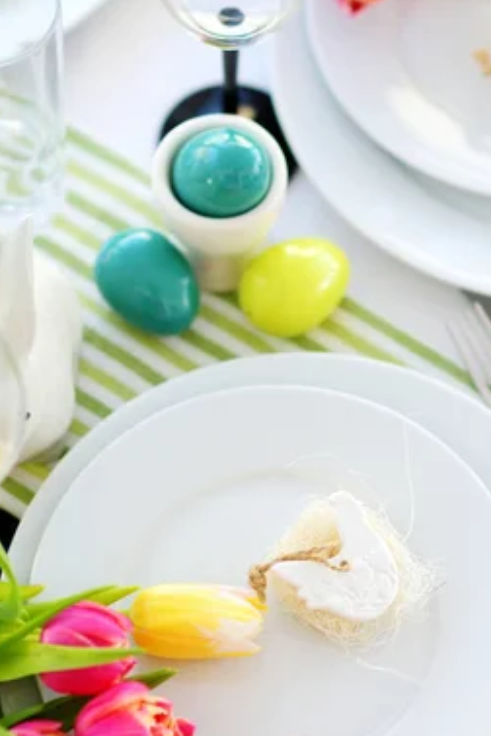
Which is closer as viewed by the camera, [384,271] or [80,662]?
[80,662]

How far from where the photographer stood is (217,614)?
31.5 inches

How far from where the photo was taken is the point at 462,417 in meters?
0.91

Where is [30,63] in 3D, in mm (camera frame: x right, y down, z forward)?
(-139, -197, 975)

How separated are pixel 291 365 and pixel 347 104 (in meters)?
0.21

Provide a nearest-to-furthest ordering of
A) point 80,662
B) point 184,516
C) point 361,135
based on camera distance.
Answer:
point 80,662
point 184,516
point 361,135

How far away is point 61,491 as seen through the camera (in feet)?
2.94

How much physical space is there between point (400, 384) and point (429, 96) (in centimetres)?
24

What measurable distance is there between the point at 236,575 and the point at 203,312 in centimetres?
21

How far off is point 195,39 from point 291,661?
1.47 ft

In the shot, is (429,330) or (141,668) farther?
(429,330)

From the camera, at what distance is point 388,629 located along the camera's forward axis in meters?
0.84

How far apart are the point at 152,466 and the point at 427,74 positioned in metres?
0.37

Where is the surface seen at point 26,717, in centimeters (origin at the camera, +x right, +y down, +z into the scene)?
(-12, 18, 79)

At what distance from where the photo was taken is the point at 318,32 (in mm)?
1061

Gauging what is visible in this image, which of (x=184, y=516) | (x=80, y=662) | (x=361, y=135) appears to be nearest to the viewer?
(x=80, y=662)

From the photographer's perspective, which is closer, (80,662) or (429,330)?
(80,662)

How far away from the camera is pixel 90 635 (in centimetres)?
77

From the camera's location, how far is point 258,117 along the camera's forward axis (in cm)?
108

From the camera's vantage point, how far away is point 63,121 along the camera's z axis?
1030 mm

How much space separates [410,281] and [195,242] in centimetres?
16

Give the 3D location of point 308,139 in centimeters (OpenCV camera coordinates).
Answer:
(4, -16, 104)

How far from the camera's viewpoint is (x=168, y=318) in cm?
97
